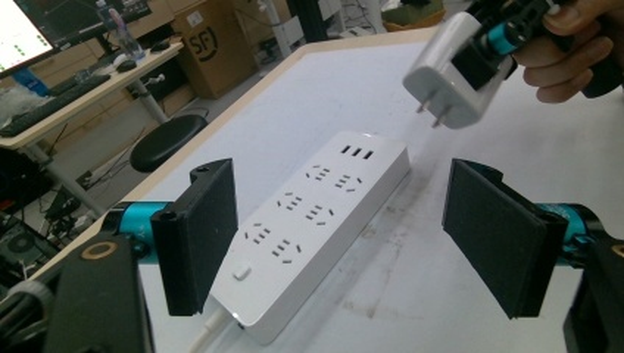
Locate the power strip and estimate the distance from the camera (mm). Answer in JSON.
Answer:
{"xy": [312, 224], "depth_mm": 266}

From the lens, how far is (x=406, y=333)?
20.8 cm

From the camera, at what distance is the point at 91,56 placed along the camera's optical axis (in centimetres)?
222.0

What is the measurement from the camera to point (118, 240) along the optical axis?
0.222 feet

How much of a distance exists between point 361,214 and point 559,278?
14.1cm

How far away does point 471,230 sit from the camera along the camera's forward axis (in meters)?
0.093

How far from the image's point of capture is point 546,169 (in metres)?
0.271

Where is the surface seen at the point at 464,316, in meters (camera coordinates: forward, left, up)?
(0.205, -0.098, -0.090)

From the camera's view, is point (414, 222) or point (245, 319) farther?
point (414, 222)

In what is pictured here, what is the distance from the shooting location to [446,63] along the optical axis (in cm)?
17.1

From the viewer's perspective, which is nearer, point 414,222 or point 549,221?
point 549,221

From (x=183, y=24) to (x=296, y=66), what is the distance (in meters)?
2.167

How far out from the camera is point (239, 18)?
2716mm

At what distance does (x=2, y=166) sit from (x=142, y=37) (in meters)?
1.306

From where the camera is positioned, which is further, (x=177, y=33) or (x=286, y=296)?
(x=177, y=33)

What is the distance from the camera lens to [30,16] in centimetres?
138.5

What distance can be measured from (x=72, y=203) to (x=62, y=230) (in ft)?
0.544

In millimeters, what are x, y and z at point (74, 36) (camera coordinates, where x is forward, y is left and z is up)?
(1494, 1122, 664)
